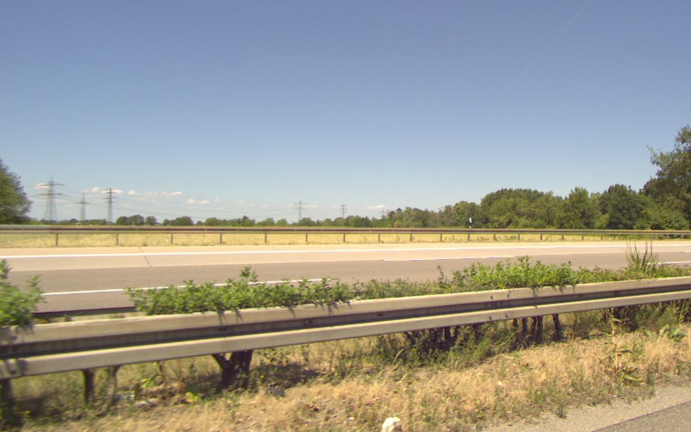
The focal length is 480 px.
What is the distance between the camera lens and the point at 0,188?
81553 millimetres

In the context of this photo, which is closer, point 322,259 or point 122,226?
point 322,259

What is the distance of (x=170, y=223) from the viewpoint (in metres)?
20.8

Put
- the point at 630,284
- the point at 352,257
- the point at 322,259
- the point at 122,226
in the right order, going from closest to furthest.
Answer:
the point at 630,284 < the point at 322,259 < the point at 352,257 < the point at 122,226

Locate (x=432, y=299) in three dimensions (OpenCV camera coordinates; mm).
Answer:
(805, 736, 4413)

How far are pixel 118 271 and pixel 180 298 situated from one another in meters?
9.12

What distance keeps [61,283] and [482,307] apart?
28.0 ft

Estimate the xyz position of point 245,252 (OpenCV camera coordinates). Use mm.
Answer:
(-3322, 1187, 16613)

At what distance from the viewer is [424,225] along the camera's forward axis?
26299mm

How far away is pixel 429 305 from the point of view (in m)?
4.50

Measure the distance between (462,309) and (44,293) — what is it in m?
7.65

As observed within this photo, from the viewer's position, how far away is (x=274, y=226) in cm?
2271

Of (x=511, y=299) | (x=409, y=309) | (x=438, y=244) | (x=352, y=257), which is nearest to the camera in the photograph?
(x=409, y=309)

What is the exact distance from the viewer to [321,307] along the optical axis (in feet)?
12.9

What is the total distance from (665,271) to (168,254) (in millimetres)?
13355

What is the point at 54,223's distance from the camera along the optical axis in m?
19.1

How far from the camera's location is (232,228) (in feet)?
71.9

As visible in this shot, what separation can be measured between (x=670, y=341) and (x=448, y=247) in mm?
14963

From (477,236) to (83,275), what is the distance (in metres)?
21.4

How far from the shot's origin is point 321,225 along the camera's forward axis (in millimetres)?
23659

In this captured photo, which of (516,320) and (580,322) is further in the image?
(580,322)

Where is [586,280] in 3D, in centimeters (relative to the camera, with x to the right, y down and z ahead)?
(278, 72, 539)
